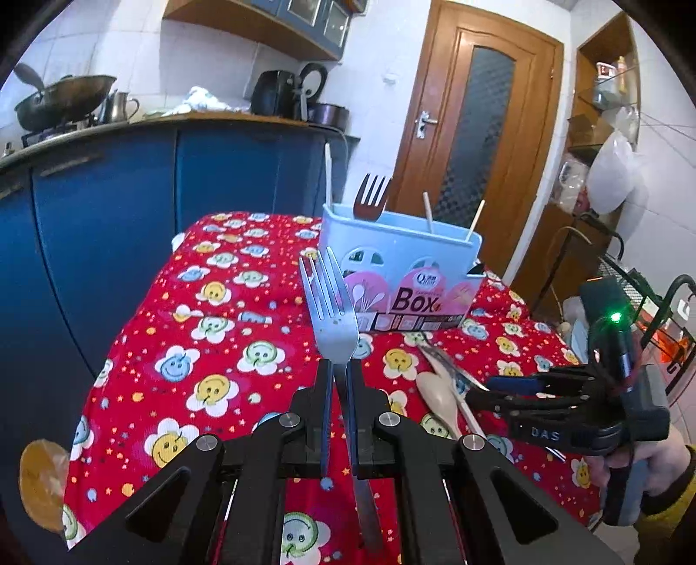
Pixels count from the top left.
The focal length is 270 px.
- Now determine: pixel column 276, row 217 or pixel column 523, row 395, which is farther from the camera?
a: pixel column 276, row 217 b: pixel column 523, row 395
- a
- depth from camera for pixel column 427, row 340
a: 7.0 inches b: 16.7 inches c: 10.8 inches d: 4.5 inches
- c
- which one is more distant pixel column 523, row 385 or pixel column 416, row 199
a: pixel column 523, row 385 b: pixel column 416, row 199
- b
- Which is closer to the camera if you compare pixel column 346, row 197 and pixel column 212, row 152?
a: pixel column 212, row 152 b: pixel column 346, row 197
- a
- How much is the distance from pixel column 523, row 385 to pixel column 427, row 340?
a: 4.5 inches b: 3.0 inches
- a
- How far does pixel column 346, row 197 sit from pixel column 416, row 199?
a: 29.7 inches b: 49.7 inches c: 10.7 inches d: 17.8 inches
- d
- distance pixel column 523, row 395 and pixel column 212, row 152
a: 32.7 inches b: 16.9 inches
- a
